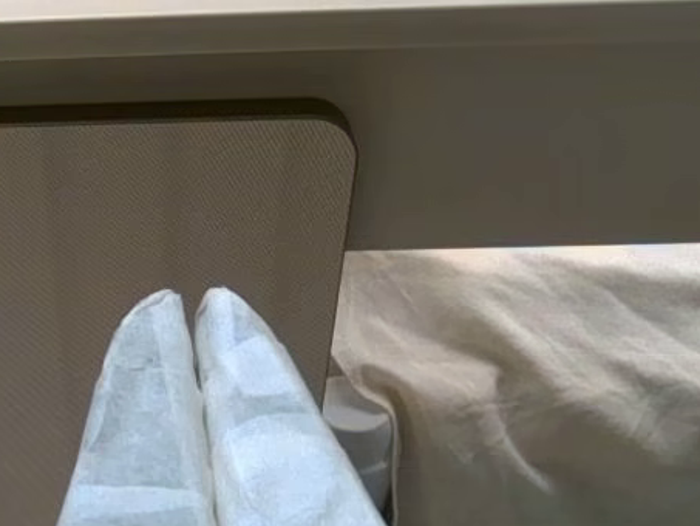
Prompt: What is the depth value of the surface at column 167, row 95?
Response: 376 mm

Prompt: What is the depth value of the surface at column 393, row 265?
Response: 730 mm

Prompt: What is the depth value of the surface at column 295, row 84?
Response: 385 mm

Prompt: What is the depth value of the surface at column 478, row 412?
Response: 687 mm

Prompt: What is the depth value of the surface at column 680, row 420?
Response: 721 mm

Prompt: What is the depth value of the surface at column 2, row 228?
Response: 382 mm

